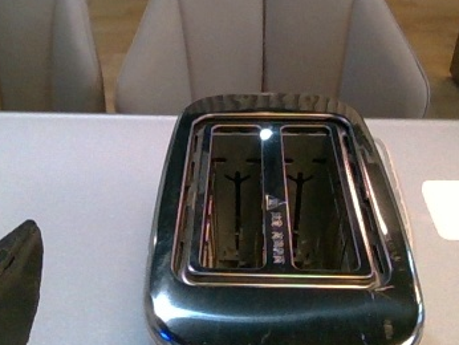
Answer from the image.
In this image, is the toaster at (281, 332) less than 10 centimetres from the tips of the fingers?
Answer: No.
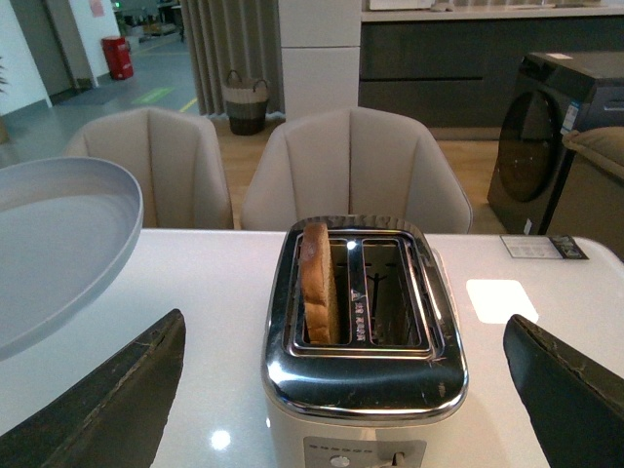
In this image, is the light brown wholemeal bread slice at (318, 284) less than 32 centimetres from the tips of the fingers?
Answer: Yes.
